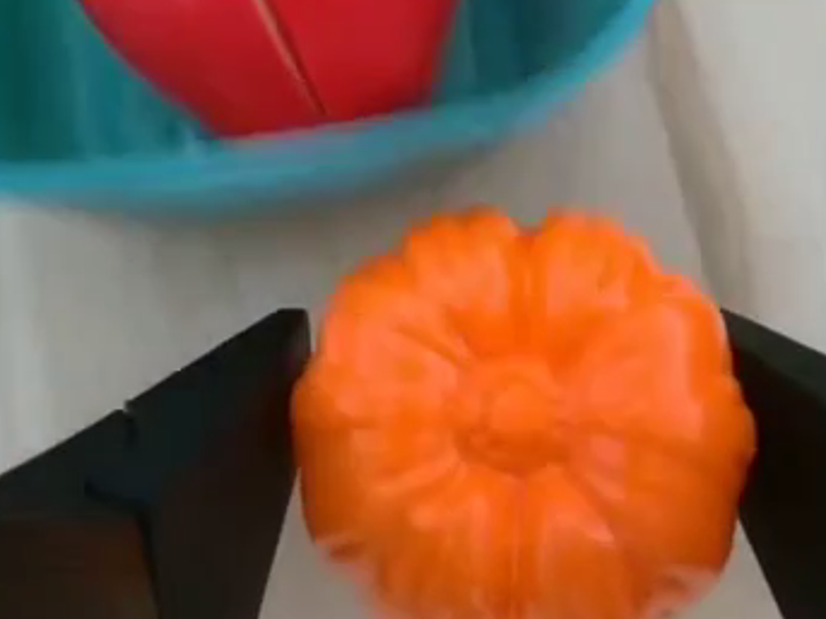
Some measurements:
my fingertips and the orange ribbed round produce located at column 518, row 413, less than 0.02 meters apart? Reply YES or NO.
NO.
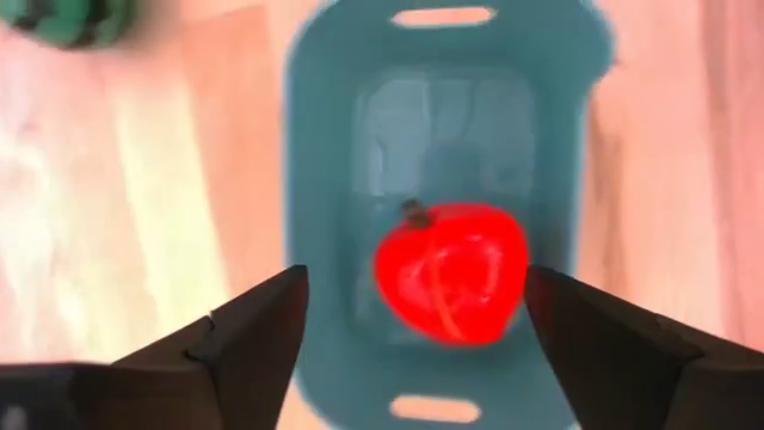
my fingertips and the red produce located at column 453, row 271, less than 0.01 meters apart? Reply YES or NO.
NO.
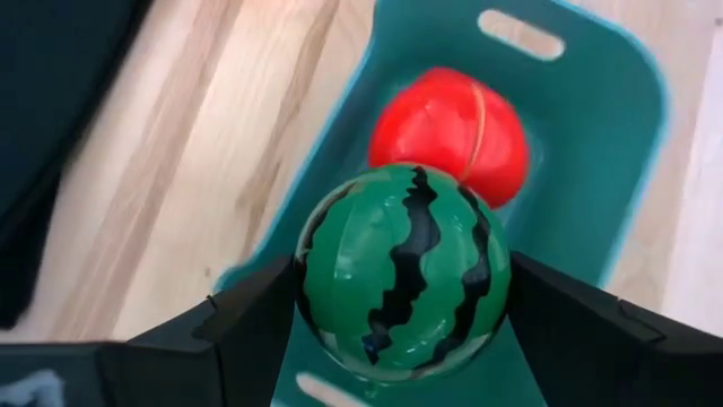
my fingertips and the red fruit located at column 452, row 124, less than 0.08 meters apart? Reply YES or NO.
YES.
